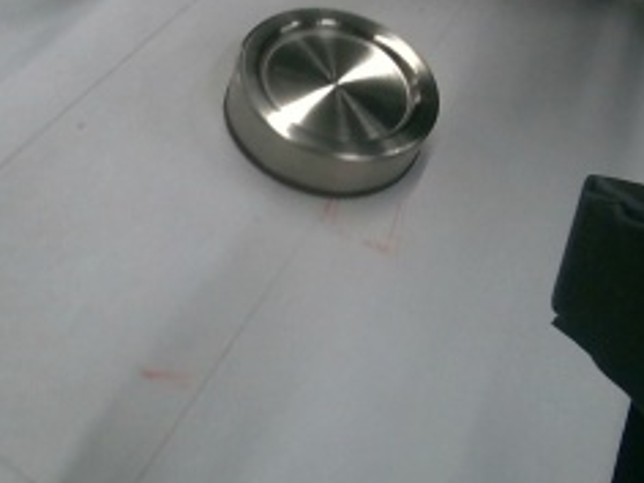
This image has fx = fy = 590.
What's the range from the camera to the lid at [334, 96]? Answer in centimeters.
Answer:
20.2 cm
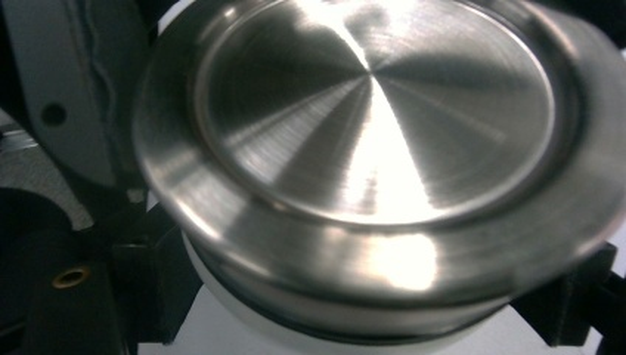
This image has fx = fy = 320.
What's the range from the camera to the spot at pixel [493, 339]? Answer in centimeters.
Answer:
15.4 cm
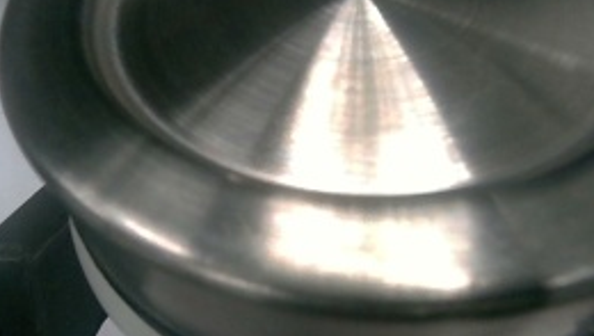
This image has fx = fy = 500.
What's the range from the camera to the spot at pixel [10, 202]? Answer in centimeters.
Answer:
19.7 cm
